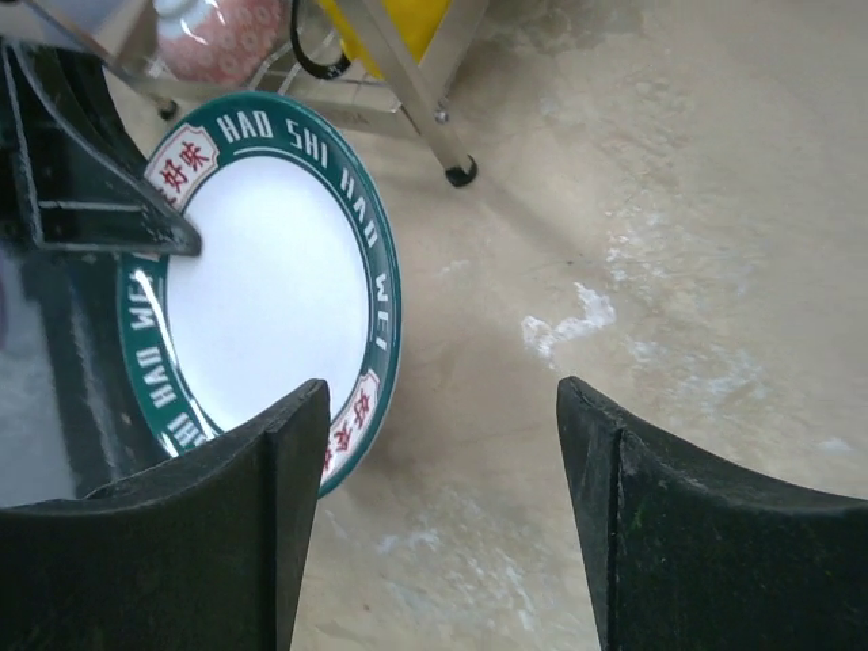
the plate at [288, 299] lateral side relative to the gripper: left
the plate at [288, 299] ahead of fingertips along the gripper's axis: 10.1cm
